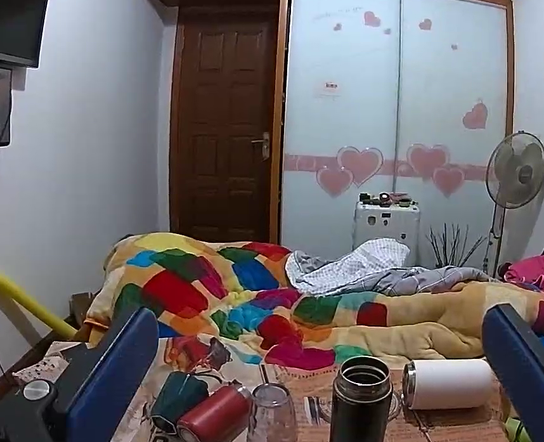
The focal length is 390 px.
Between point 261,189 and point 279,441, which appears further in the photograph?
point 261,189

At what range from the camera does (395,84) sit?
2246 millimetres

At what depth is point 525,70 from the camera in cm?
195.5

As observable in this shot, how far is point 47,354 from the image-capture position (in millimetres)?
817

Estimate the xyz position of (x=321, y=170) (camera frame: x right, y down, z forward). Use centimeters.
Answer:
(30.5, -31.3, 241.2)

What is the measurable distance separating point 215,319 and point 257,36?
8.179 ft

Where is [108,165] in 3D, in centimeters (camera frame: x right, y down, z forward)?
(-103.0, -32.7, 226.9)

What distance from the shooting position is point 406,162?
2.335 metres

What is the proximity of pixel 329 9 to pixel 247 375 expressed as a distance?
2213 mm

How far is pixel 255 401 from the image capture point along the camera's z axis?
0.498 m

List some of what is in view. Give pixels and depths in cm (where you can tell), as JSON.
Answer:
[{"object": "red cup", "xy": [215, 415], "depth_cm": 51.1}, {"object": "black thermos", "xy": [356, 427], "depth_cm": 36.1}, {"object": "dark green cup", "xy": [176, 396], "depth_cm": 53.1}, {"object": "clear glass", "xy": [272, 415]}, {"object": "white cup", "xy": [449, 382], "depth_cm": 51.9}]

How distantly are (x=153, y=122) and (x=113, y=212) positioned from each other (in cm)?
93.1

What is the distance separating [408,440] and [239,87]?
2.838 meters

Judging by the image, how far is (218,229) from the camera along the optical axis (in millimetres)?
3190

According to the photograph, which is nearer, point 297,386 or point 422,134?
point 297,386

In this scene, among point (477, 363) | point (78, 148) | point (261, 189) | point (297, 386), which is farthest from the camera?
point (261, 189)

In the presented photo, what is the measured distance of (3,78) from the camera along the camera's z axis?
1.123 m

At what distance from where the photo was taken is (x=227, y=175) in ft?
10.137
